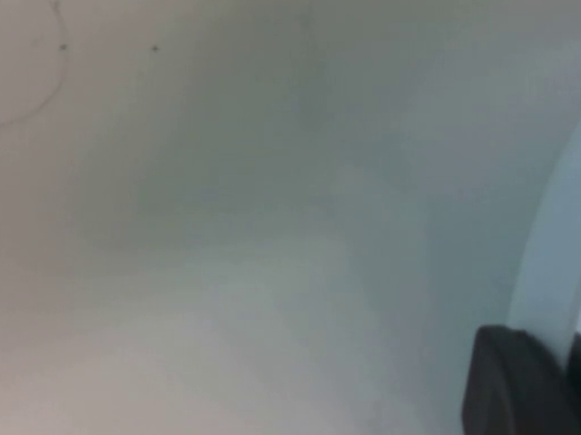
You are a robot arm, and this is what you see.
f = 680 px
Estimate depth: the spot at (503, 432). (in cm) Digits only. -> 9.9
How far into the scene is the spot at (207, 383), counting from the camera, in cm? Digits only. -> 11.9
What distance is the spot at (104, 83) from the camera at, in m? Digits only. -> 0.114
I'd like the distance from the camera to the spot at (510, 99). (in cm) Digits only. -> 14.3
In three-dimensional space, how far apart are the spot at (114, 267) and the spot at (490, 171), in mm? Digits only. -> 77
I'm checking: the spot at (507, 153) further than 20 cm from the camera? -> No.
